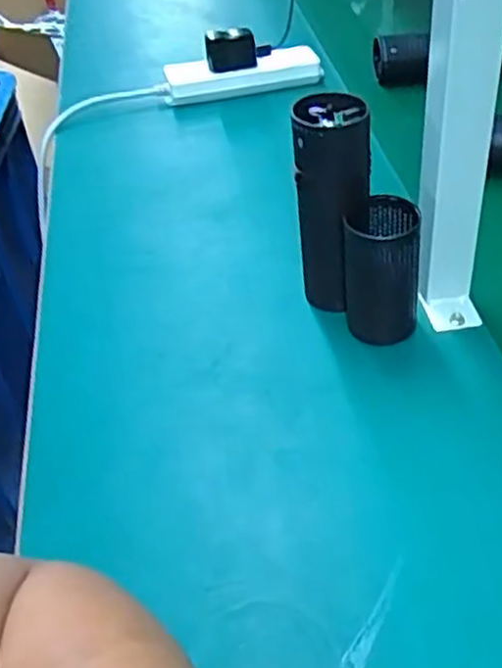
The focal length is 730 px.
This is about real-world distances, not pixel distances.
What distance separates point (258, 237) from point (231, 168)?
5.36 inches

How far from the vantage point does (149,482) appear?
488 millimetres

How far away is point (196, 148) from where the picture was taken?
828 mm

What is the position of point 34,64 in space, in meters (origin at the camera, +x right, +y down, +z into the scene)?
(-0.518, -0.659, 1.913)

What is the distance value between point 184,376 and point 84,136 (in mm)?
426

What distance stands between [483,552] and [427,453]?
82 millimetres

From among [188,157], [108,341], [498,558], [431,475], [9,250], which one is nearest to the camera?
[498,558]

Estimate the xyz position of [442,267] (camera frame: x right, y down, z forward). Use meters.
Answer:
(0.151, -0.052, 0.565)

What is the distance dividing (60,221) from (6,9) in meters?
2.02

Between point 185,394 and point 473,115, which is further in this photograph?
point 185,394

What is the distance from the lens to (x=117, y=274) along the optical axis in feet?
2.15

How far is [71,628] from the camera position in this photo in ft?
0.98

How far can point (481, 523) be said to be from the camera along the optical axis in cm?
43.0

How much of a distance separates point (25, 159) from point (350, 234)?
663 millimetres

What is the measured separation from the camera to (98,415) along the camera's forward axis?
53.6 cm

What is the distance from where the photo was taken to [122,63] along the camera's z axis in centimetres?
102.2

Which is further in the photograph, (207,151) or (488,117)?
(207,151)

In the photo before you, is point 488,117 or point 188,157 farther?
point 188,157

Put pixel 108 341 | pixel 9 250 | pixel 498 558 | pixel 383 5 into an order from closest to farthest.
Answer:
pixel 498 558 → pixel 108 341 → pixel 9 250 → pixel 383 5

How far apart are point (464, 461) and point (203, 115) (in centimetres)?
57.0

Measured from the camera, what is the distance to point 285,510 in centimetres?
46.1

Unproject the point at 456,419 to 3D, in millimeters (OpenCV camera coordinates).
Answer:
(143, 60, 495)

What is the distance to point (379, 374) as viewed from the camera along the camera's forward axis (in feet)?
1.78
